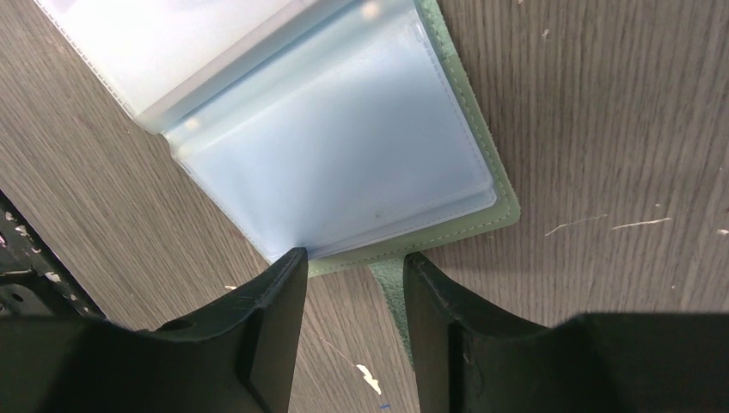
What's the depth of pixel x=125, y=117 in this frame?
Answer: 0.138 m
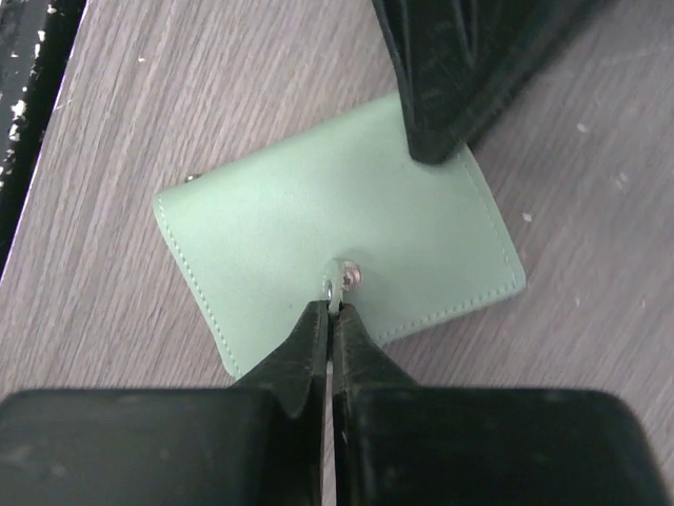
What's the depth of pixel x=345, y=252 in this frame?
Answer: 0.152 m
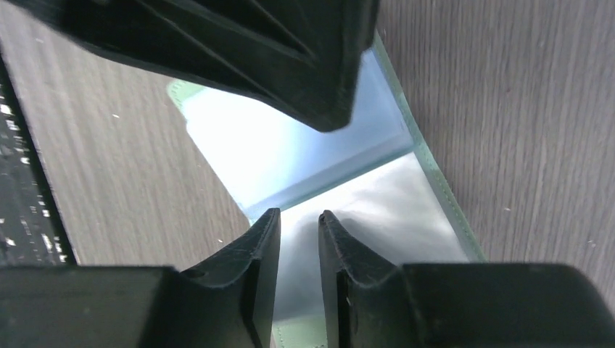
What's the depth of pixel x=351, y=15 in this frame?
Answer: 0.060 m
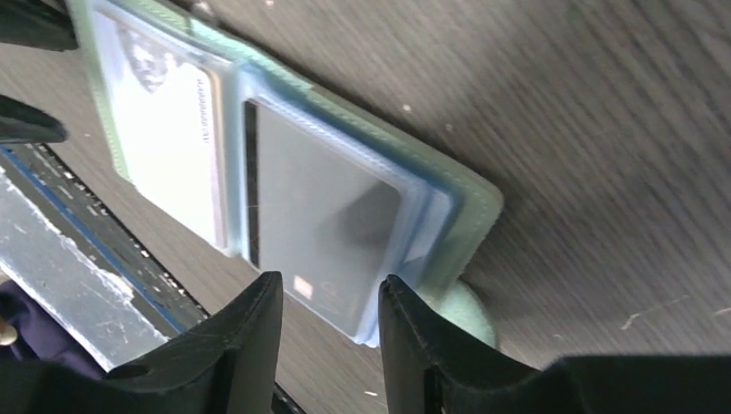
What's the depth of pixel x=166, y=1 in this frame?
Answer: 0.137 m
